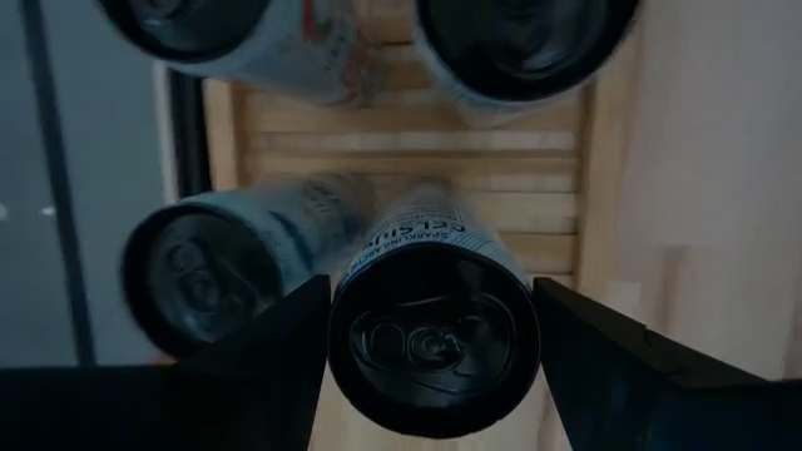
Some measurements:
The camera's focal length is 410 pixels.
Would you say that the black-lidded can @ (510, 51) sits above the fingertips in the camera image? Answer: Yes.
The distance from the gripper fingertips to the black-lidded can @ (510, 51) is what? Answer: That's about 6.7 centimetres.
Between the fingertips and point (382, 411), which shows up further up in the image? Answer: The fingertips are further up in the image.
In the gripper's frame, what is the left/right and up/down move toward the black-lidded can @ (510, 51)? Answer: Move 1.7 centimetres right and 6.3 centimetres up.
